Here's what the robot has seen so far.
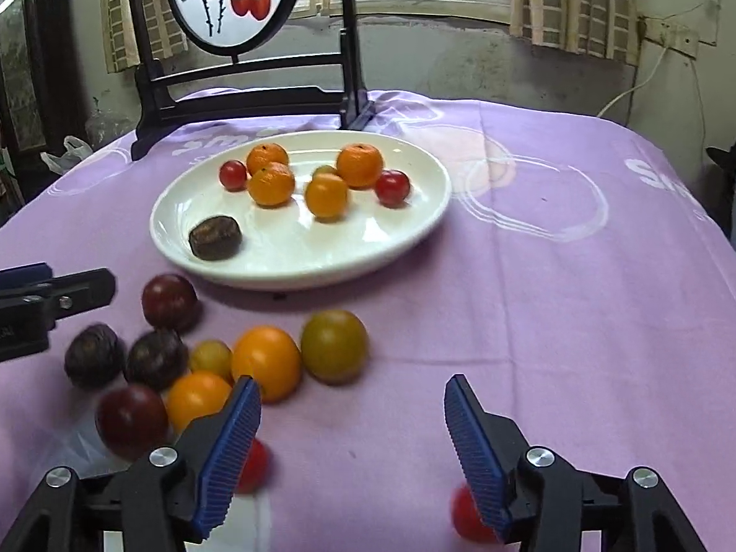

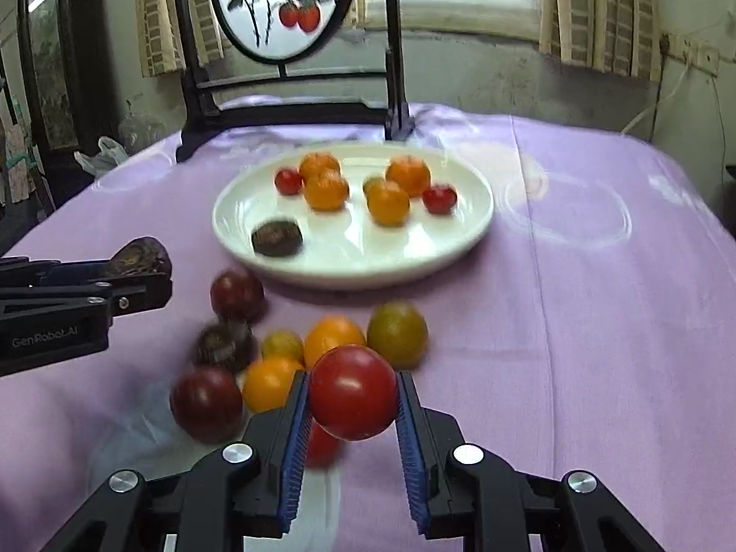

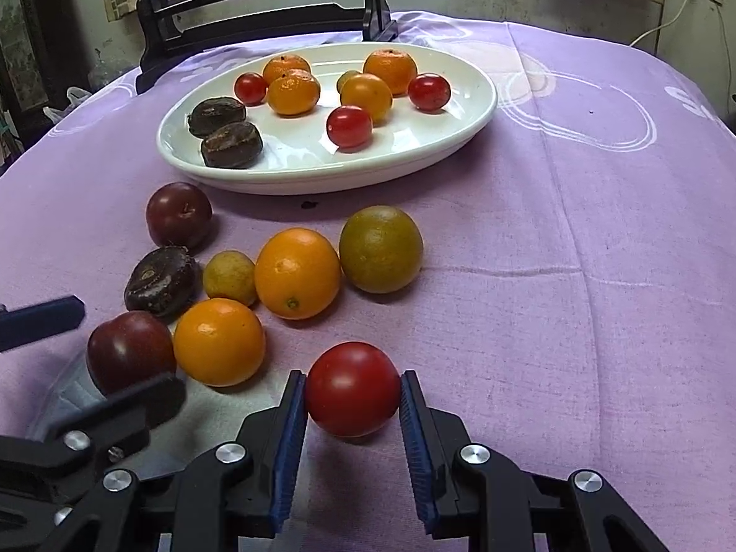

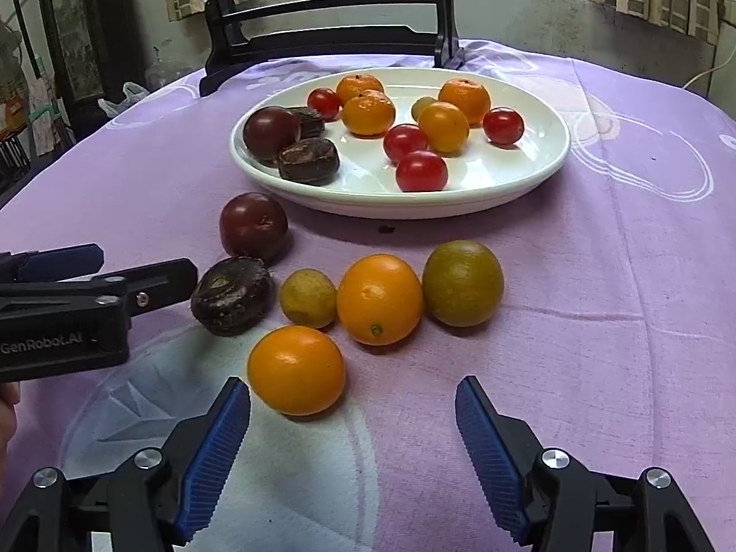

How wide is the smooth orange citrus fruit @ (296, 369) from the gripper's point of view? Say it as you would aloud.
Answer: four centimetres
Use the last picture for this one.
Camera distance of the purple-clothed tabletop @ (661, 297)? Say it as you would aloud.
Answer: sixteen centimetres
